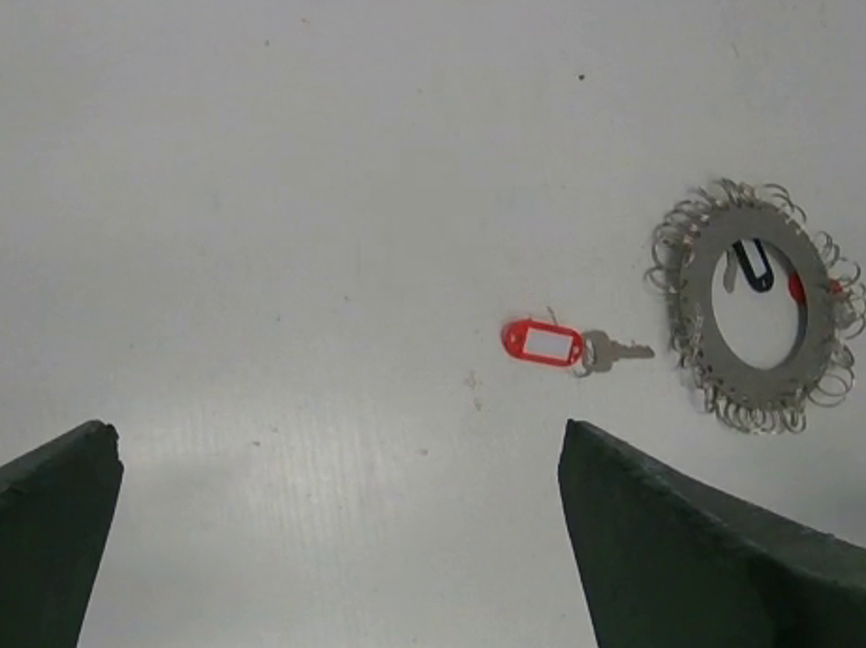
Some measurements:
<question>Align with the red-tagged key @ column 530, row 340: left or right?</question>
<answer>Right, judging by the image.</answer>
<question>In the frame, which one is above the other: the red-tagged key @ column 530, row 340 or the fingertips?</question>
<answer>The red-tagged key @ column 530, row 340 appears above the fingertips in the frame.</answer>
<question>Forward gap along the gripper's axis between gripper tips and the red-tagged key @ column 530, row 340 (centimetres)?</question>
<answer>Something like 18.6 cm.</answer>
